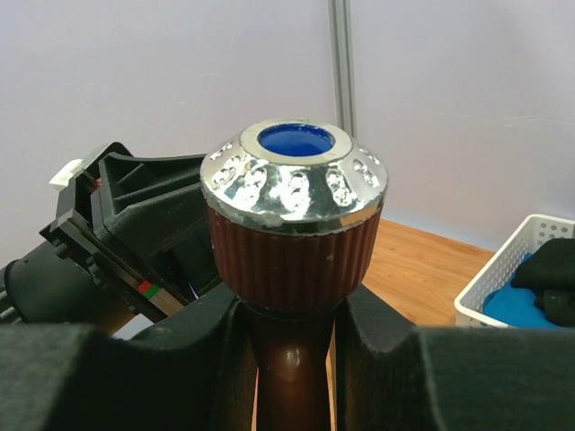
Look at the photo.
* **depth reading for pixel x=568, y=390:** 0.030 metres.
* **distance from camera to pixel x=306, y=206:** 0.071 metres.
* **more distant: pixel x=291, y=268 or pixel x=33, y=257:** Pixel x=33, y=257.
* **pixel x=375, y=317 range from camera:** 0.085 metres.
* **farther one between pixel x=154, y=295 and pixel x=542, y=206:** Pixel x=542, y=206.
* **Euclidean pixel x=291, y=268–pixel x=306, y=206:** 0.014 metres.
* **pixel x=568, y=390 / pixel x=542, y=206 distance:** 0.692 metres.
